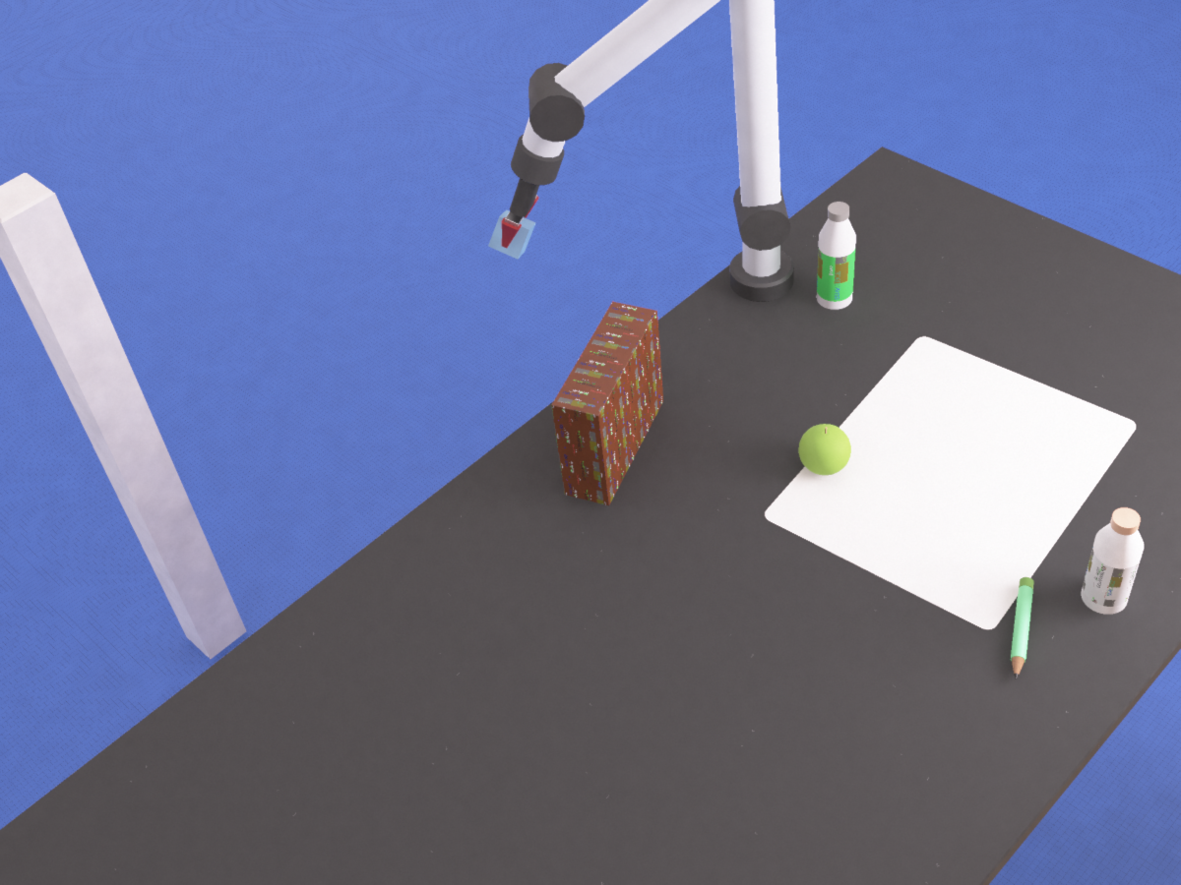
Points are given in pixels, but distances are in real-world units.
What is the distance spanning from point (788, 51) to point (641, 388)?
8.792 ft

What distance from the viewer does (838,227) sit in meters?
2.019

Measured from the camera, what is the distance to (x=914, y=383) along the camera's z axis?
6.541 feet

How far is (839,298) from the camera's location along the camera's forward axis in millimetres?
2099

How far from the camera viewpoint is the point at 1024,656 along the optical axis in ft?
5.425

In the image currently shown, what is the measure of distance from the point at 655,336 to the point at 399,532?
0.428 meters

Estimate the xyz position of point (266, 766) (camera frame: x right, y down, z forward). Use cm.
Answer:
(-37.5, 37.5, 165.7)

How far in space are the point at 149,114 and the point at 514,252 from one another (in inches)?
106.25

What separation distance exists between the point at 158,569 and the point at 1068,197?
2432mm

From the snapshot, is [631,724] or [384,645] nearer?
[631,724]

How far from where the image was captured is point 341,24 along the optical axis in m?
4.629

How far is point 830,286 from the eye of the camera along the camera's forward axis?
6.841ft

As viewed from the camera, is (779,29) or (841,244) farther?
(779,29)

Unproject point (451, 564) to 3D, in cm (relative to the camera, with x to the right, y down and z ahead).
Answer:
(-17.9, 15.7, 184.1)

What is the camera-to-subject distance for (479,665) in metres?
1.729

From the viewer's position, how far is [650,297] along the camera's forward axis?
11.715ft

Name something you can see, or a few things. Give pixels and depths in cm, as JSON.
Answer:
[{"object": "box", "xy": [608, 402], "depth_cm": 178.9}]
